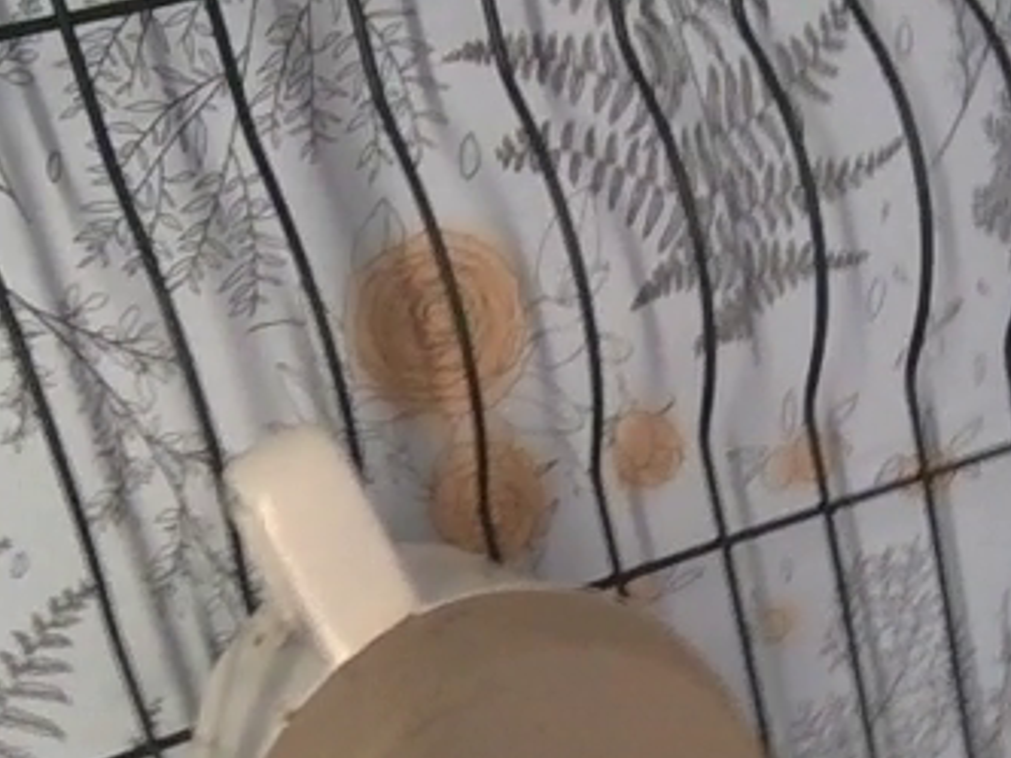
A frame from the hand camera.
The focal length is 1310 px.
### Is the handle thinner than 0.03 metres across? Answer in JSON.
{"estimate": true}

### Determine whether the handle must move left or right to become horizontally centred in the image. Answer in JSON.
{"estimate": "right"}

